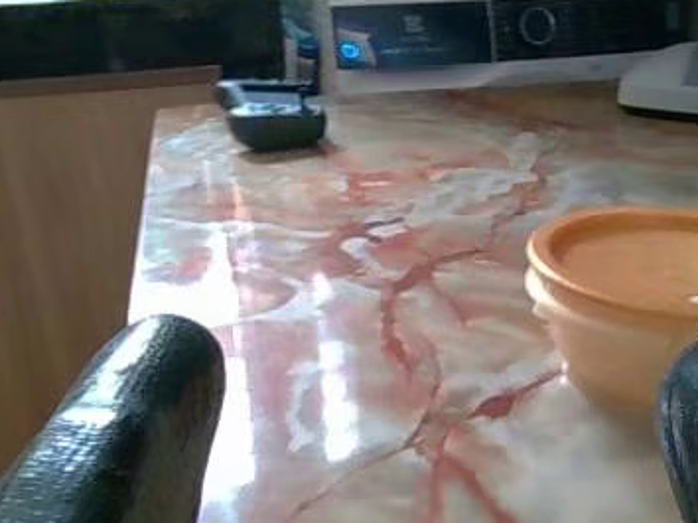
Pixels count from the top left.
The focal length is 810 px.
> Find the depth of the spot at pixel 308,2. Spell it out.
one hundred fifteen centimetres
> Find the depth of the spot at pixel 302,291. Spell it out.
forty-seven centimetres
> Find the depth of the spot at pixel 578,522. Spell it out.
twenty-seven centimetres
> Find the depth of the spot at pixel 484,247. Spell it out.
fifty-two centimetres
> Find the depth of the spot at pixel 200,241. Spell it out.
fifty-four centimetres
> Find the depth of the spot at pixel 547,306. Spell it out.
thirty-four centimetres
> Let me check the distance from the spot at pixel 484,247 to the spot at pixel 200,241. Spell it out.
nineteen centimetres
